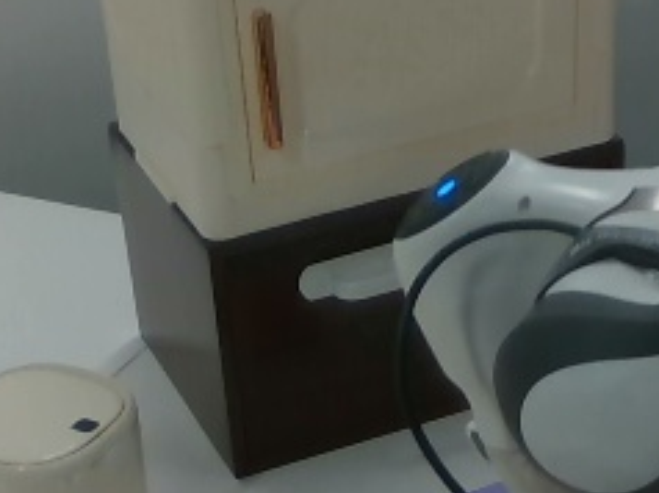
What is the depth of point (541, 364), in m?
0.707
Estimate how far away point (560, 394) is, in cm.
70.1
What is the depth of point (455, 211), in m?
0.789
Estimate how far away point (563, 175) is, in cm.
79.4
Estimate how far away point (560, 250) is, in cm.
79.4
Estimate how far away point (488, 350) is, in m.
0.813
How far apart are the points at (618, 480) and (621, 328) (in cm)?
6.8
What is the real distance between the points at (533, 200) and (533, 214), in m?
0.006
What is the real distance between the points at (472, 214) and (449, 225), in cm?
1.1
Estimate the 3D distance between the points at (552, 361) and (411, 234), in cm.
13.0
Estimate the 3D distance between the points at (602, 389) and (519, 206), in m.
0.129
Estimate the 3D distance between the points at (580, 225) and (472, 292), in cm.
5.9
